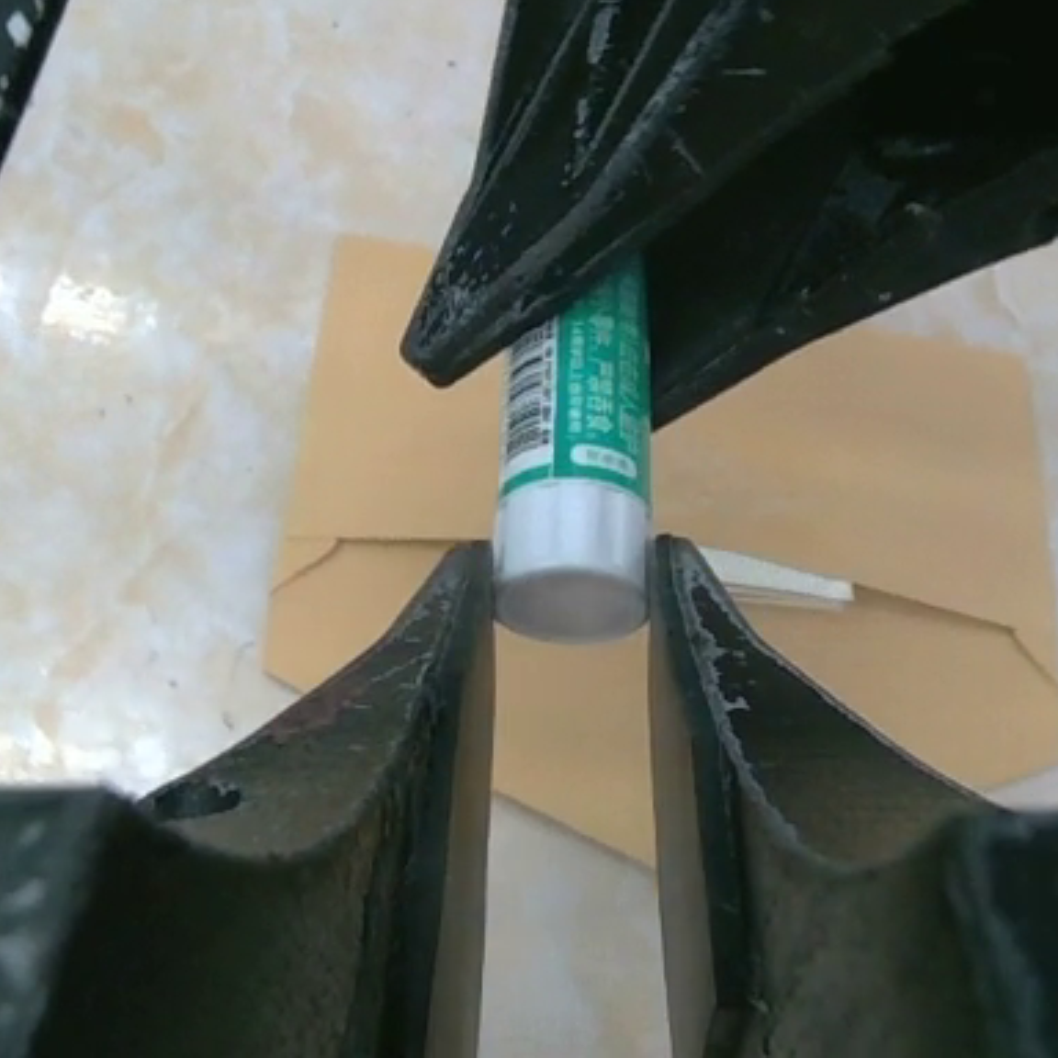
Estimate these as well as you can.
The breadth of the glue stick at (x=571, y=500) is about 0.7 inches.
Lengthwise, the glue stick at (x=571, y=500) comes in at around 1.7 inches.
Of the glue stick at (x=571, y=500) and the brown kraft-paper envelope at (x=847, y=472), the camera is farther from the brown kraft-paper envelope.
